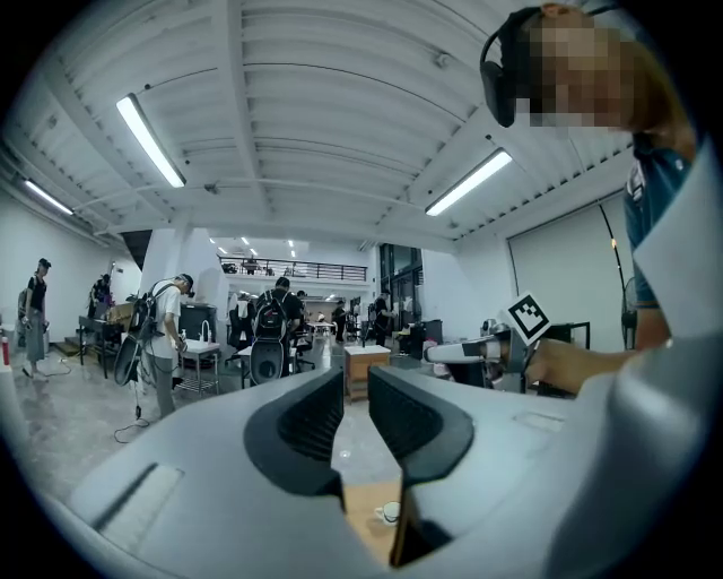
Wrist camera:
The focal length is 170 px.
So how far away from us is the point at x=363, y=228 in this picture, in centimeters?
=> I'd say 289.9 cm.
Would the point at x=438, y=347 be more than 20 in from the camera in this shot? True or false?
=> false
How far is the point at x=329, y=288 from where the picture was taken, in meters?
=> It's roughly 5.039 m from the lens.
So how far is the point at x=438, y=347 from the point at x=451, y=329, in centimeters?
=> That's roughly 415.5 cm.
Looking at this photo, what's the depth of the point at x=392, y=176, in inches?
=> Depth: 73.6 in.
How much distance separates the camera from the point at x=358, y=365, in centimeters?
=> 226.4 cm.
